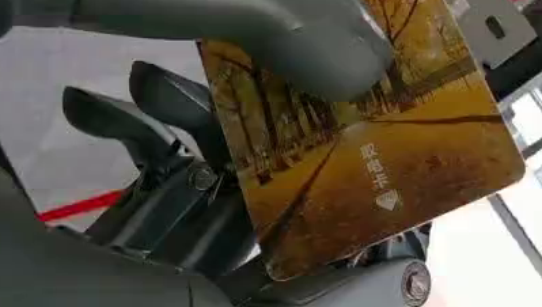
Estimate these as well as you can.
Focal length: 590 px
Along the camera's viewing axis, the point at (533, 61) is 0.91 m out.
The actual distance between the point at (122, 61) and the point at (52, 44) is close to 0.34 m.
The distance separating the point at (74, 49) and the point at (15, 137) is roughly 0.53 m.
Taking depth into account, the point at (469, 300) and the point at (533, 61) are 2.44 m apart.
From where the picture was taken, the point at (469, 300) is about 3.05 m away.
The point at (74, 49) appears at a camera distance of 2.10 m.
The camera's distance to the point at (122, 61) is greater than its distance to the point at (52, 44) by 0.30 m.
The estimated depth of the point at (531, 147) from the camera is 3.55 m.
